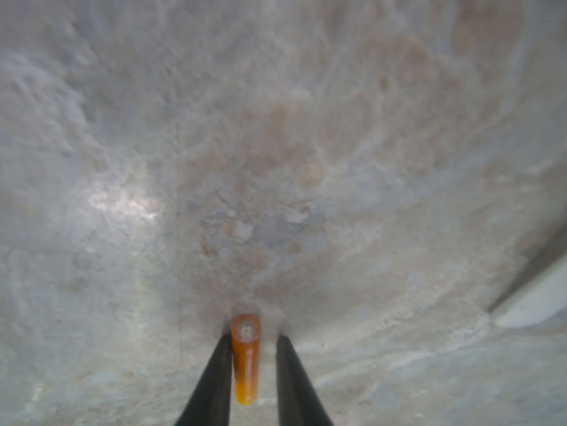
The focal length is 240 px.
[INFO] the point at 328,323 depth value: 10 cm
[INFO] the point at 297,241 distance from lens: 7 cm
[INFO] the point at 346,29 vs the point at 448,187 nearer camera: the point at 346,29
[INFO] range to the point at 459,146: 7 cm
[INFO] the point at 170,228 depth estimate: 6 cm
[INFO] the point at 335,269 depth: 8 cm
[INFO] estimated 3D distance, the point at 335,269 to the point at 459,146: 5 cm
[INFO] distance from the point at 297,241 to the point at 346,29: 5 cm
